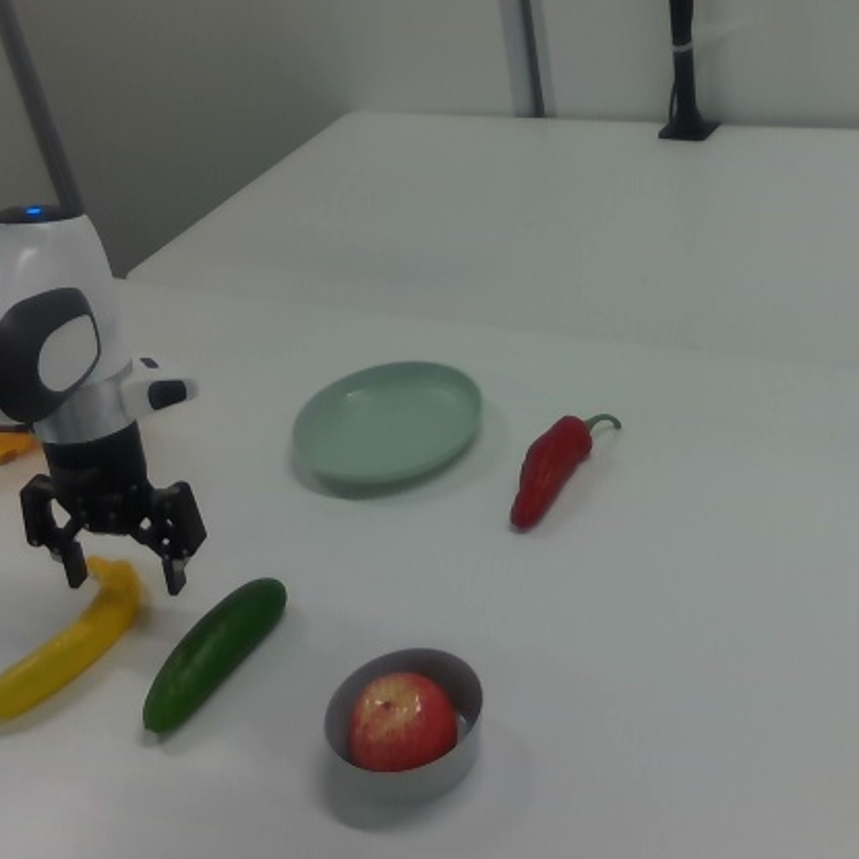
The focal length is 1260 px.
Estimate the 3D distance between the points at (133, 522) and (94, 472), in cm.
6.4
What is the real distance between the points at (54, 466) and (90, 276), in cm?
16.9
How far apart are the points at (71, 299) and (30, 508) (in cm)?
24.2
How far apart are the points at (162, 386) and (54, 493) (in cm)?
14.5
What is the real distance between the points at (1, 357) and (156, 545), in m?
0.262
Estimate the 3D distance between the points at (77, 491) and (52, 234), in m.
0.219
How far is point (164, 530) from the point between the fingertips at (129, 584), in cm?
6.9
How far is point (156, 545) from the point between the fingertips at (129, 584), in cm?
7.0
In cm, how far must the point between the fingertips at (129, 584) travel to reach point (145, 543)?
7.1
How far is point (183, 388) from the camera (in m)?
1.025
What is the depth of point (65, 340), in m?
0.888
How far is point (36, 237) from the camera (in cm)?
90.3
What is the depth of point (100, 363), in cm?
96.7
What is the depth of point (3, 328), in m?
0.852
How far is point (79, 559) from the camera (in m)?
1.102
